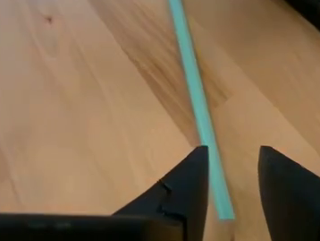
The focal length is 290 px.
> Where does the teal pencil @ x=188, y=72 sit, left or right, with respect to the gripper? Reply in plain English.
The side of the gripper that the teal pencil @ x=188, y=72 is on is the left.
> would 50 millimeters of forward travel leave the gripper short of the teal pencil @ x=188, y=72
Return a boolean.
True
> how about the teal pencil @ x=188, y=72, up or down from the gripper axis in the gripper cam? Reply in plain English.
In the camera picture, the vertical way to aim at the teal pencil @ x=188, y=72 is up.
